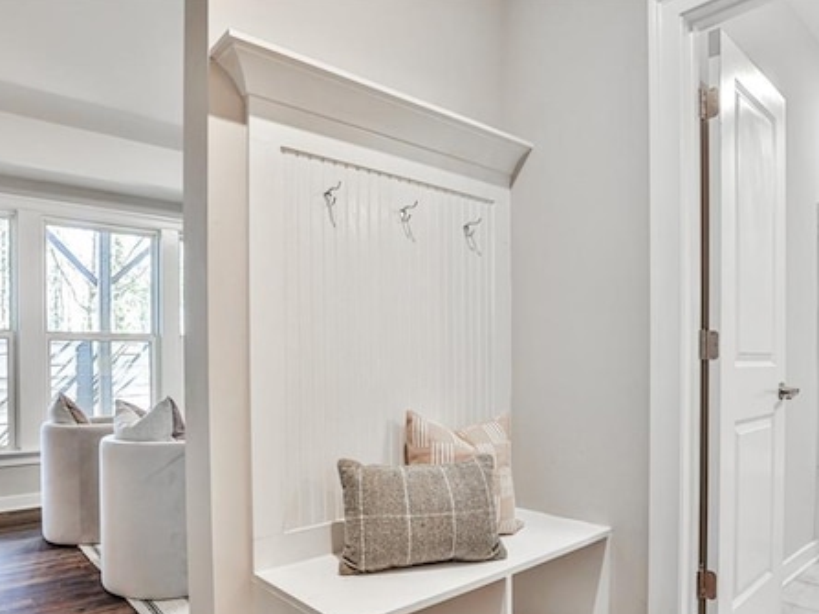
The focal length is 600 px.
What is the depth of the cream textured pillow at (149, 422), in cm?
281.1
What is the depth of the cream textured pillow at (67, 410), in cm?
364.3
